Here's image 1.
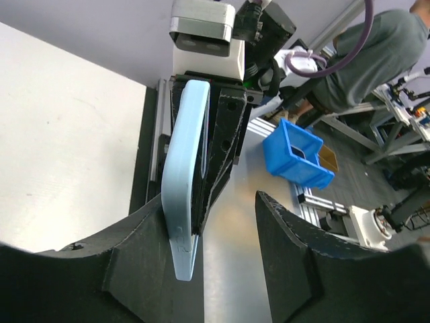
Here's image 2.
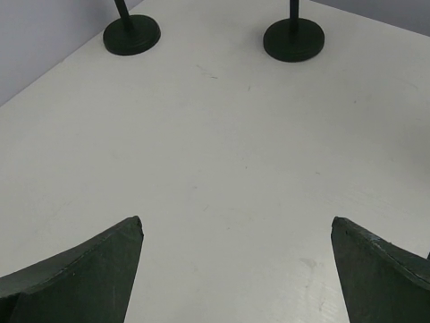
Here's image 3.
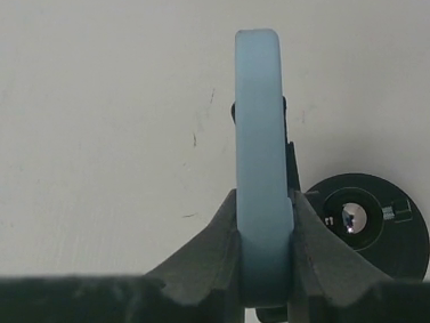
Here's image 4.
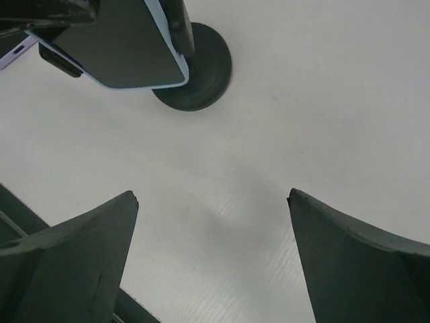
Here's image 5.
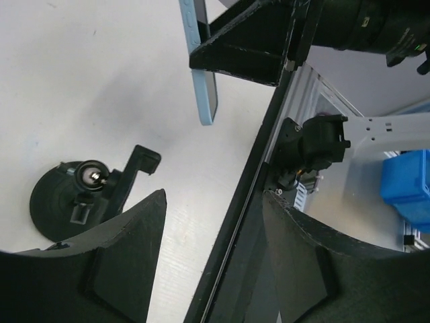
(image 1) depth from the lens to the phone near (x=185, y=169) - 10.8 cm
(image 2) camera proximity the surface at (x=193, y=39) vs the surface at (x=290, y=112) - the surface at (x=290, y=112)
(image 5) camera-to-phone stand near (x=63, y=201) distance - 33.3 cm
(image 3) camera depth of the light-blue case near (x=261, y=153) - 10.4 cm
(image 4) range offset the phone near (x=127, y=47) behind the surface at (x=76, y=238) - 8.4 cm
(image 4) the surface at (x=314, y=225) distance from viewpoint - 11.3 cm
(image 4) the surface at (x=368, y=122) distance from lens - 30.7 cm
